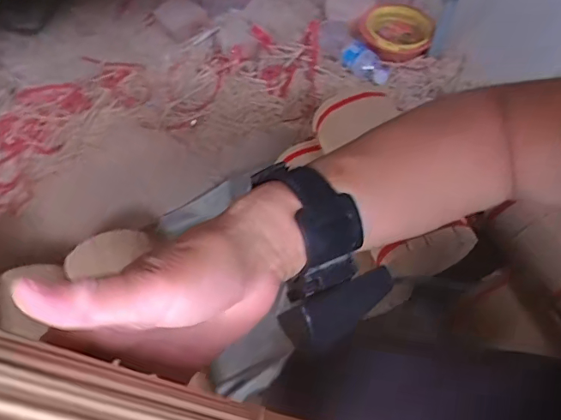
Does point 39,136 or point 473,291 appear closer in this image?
point 473,291

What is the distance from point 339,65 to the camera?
120.7cm

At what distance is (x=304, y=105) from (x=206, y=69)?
25.3cm

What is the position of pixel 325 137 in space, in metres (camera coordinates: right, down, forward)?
(0.081, -0.130, 0.887)

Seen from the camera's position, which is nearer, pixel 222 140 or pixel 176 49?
pixel 222 140

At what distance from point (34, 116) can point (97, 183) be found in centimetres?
21.0

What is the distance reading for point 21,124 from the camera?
1.094 m

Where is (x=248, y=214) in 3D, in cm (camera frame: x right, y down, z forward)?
(-1.6, 0.2, 24.9)

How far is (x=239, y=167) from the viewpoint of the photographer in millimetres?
1100

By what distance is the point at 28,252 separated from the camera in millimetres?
1020

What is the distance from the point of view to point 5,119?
1.106 meters

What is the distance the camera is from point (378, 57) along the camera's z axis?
1.228m

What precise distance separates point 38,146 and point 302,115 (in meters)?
0.581

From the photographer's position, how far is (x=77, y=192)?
3.505 ft

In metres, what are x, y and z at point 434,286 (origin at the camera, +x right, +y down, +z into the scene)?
(0.255, 0.127, 0.820)

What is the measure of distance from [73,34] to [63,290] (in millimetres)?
1408

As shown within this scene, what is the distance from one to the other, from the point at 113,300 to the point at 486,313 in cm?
67.3

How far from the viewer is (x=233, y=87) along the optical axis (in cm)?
113.1

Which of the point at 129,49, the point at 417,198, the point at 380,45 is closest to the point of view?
the point at 417,198

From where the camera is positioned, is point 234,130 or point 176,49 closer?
point 234,130

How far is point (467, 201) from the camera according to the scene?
1.028 feet

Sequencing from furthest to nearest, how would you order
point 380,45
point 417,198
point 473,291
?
point 380,45 > point 473,291 > point 417,198

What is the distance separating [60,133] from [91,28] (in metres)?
0.445
